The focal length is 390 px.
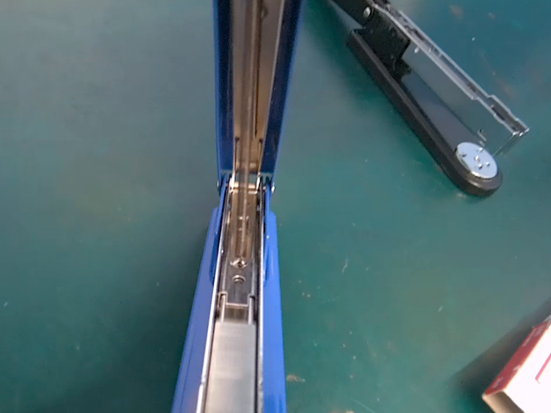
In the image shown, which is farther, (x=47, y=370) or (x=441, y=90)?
(x=441, y=90)

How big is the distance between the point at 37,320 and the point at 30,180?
0.211 feet

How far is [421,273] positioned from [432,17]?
0.846 feet

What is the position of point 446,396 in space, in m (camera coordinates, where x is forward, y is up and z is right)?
(0.181, -0.079, 0.073)

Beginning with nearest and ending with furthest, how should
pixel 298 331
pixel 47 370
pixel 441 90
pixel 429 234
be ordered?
pixel 47 370 → pixel 298 331 → pixel 429 234 → pixel 441 90

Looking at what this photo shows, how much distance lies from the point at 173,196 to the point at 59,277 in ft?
0.209

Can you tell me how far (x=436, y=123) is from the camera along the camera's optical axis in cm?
28.9

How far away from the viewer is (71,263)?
0.505 feet

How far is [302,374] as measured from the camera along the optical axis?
0.163 m

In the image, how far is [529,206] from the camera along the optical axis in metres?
0.276

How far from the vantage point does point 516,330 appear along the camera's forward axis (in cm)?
21.6

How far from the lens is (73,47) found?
221 mm

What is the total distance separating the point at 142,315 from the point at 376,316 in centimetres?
10.9

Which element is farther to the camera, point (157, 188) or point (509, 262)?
point (509, 262)

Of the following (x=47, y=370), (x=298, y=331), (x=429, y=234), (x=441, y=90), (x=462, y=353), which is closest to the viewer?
(x=47, y=370)

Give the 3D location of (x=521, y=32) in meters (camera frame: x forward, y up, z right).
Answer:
(0.416, 0.151, 0.225)

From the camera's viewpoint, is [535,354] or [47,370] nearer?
[47,370]

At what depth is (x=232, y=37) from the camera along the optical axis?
8.5 cm

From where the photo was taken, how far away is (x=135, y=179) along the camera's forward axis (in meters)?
0.187

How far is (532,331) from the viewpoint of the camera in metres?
0.214

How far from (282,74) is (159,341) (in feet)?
0.357

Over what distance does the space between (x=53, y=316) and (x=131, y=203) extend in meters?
0.059

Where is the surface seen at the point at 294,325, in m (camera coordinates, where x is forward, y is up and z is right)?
(0.174, -0.050, 0.007)
